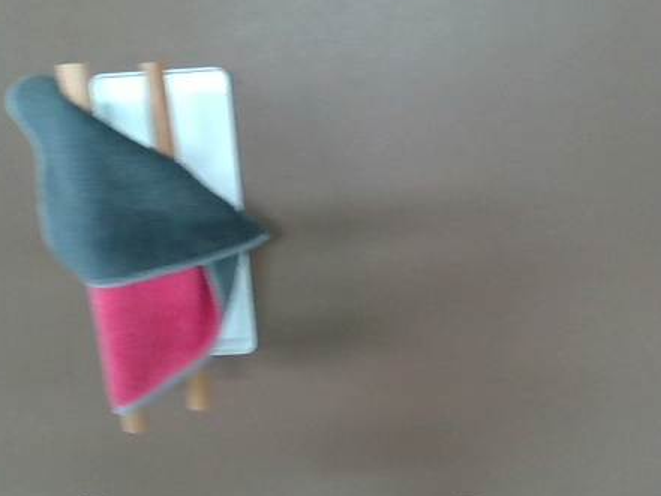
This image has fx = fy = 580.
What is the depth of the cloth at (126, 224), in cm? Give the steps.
Real span ≈ 10.7 cm
Opposite edges: (53, 254), (210, 190)
Span in the image = √((210 - 53)² + (254 - 190)²) = 170 px
Depth = focal length × real span / span in the image = 580 × 10.7 / 170 = 36.5 cm
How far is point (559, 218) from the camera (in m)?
0.487
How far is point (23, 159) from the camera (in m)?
0.471
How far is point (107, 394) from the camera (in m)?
0.540
